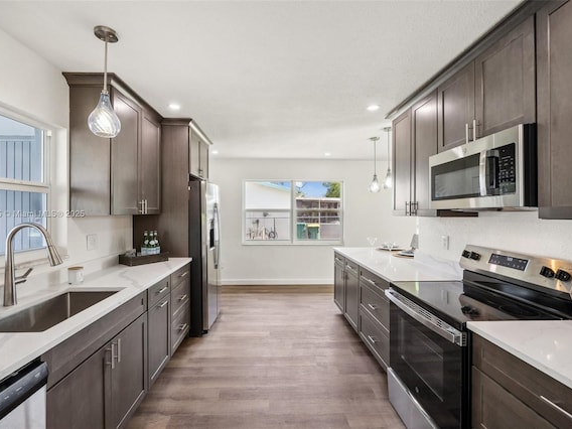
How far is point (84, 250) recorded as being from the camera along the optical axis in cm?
235

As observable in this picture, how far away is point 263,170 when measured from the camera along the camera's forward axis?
5654 millimetres

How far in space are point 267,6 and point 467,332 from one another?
6.08ft

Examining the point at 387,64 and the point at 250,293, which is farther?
the point at 250,293

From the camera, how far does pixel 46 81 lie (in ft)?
6.59

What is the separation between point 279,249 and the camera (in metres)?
5.67

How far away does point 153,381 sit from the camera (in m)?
2.20

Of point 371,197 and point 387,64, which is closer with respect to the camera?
point 387,64

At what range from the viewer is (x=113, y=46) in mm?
1811

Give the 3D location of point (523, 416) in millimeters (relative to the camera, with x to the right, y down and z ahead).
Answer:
(869, 741, 1101)

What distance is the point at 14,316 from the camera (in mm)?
1517

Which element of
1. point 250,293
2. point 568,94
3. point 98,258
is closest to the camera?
point 568,94

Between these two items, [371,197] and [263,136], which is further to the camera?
[371,197]

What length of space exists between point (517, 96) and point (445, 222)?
1.32 m

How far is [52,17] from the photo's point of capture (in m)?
1.54

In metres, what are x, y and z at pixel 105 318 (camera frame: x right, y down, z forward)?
(-0.98, 0.57, 1.56)

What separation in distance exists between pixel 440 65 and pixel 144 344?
9.43 ft

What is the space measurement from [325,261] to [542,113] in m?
4.55

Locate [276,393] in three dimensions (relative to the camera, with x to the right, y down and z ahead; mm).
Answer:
(-77, 1394, 2284)

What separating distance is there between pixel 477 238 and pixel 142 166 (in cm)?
293

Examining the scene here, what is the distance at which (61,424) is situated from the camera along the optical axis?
4.01ft

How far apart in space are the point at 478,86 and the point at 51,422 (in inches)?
110

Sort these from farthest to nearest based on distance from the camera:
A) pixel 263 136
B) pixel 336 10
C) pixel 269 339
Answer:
pixel 263 136, pixel 269 339, pixel 336 10
